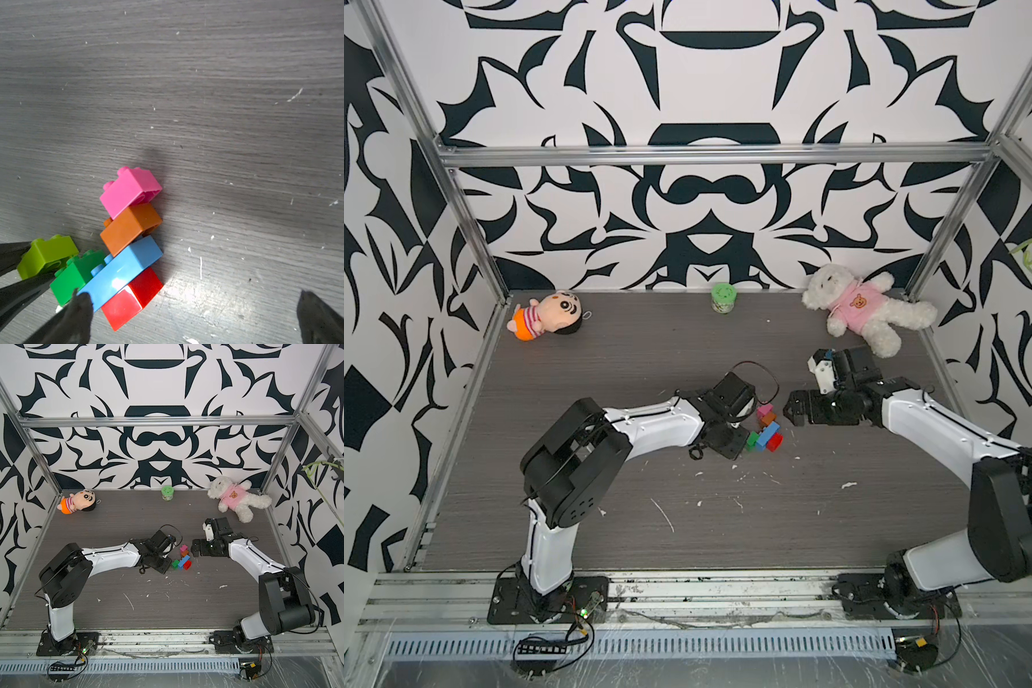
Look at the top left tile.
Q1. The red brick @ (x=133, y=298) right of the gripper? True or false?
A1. false

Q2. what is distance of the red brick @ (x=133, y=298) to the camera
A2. 15 centimeters

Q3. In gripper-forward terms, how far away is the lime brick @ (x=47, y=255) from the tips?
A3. 6 centimeters

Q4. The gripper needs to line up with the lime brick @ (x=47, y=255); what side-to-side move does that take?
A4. left 13 centimeters

